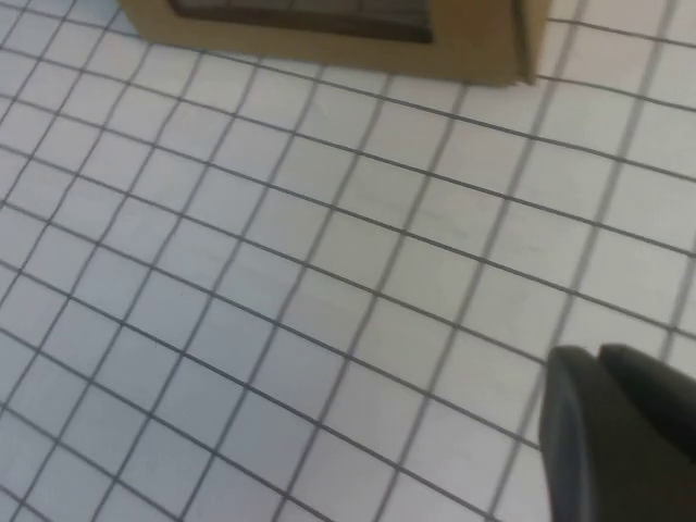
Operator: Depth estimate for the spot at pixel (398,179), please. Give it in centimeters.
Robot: 40.0
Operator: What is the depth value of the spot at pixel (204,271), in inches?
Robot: 16.5
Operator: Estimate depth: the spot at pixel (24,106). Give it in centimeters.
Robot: 52.6
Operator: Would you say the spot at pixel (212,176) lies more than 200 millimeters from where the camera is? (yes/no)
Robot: Yes
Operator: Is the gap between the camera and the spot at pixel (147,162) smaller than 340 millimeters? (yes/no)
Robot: No
